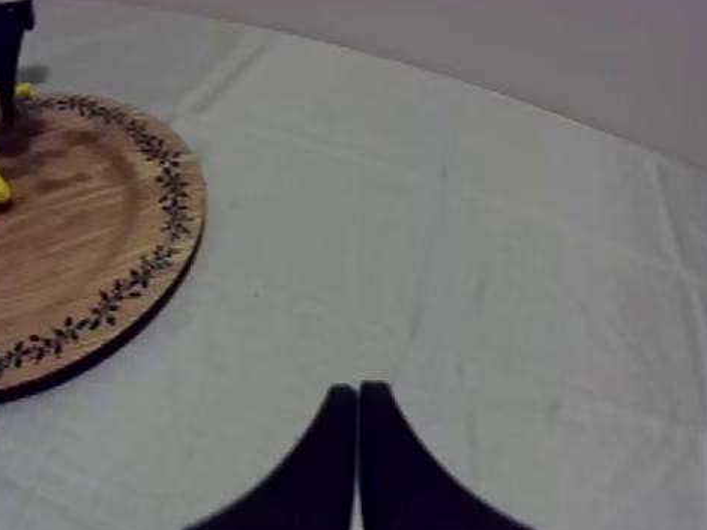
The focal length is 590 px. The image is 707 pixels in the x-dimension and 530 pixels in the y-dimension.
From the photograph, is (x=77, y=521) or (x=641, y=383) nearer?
(x=77, y=521)

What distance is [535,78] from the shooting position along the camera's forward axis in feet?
1.943

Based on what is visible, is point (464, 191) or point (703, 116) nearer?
point (464, 191)

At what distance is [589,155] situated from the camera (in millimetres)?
555

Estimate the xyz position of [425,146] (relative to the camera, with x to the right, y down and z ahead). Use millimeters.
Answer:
(62, -104, 500)

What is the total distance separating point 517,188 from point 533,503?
0.285 metres

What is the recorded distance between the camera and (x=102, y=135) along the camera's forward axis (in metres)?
0.418

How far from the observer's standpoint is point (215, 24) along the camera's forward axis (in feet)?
1.995

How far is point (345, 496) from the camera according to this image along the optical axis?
0.283 ft

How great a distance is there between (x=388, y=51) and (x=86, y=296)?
43.6 cm

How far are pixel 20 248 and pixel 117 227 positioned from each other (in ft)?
0.221

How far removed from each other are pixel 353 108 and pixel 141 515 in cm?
39.7

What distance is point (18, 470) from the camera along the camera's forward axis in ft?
0.776

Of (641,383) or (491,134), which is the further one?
(491,134)

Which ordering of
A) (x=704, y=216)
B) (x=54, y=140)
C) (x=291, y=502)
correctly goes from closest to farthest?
(x=291, y=502)
(x=54, y=140)
(x=704, y=216)

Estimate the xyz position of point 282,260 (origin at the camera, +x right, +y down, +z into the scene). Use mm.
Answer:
(-45, -3, 370)

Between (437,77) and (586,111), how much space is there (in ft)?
0.560

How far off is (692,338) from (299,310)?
295 millimetres

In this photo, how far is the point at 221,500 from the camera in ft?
0.824

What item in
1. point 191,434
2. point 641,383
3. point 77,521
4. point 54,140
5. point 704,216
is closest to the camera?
point 77,521

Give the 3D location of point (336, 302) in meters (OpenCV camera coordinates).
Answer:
(-0.010, 0.023, 0.353)

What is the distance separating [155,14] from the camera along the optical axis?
0.610 meters

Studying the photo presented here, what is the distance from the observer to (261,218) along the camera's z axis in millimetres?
395
